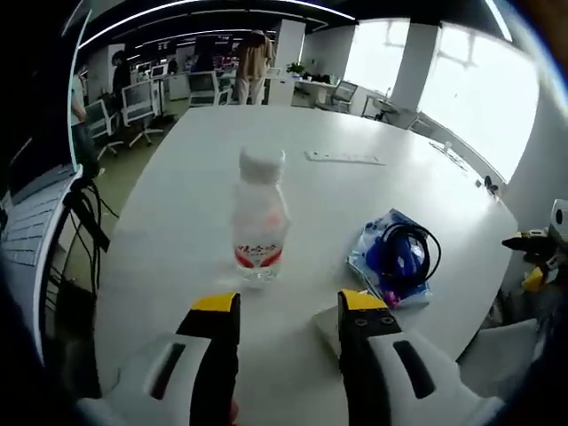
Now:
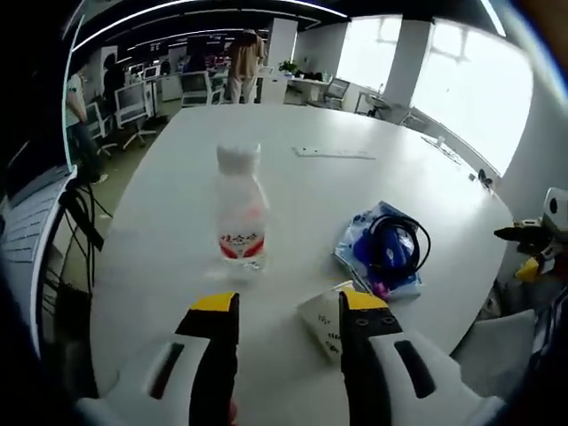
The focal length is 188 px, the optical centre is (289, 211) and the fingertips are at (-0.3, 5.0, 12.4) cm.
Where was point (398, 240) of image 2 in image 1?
[410, 248]
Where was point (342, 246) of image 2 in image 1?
[355, 254]
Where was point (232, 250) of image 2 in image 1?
[249, 260]
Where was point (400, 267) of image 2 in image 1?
[411, 276]
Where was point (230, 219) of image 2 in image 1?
[249, 226]
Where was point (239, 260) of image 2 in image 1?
[254, 269]
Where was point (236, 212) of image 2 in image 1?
[256, 219]
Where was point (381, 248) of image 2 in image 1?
[392, 257]
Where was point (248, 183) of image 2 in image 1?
[269, 191]
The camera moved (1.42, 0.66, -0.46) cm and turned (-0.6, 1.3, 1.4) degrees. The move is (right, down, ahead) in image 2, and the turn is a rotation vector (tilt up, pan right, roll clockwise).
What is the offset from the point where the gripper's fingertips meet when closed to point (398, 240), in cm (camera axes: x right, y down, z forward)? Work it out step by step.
Match in image 1: (410, 248)
Lens distortion: too large to triangulate
Depth by eye ~ 27.2 cm
Right of the camera ~ 18.2 cm
Down from the camera ~ 4.8 cm
Offset = (right, down, depth) - fingertips = (18.2, 4.8, 27.2) - (-0.3, 5.0, 12.4) = (18.5, -0.2, 14.8) cm
Would the fingertips close on that exact spot? no
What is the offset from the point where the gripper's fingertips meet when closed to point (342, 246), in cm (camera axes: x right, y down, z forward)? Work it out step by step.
Match in image 1: (355, 254)
Lens distortion: small
With the camera's turn undone = (355, 254) rotated by (0.6, -1.3, -1.4) degrees = (351, 250)
Parallax in x = 351 - 342 = 9 px, too small to triangulate
Depth by eye ~ 26.9 cm
Right of the camera ~ 7.8 cm
Down from the camera ~ 5.2 cm
Offset = (right, down, depth) - fingertips = (7.8, 5.2, 26.9) - (-0.3, 5.0, 12.4) = (8.1, 0.2, 14.5) cm
Would the fingertips close on that exact spot? no
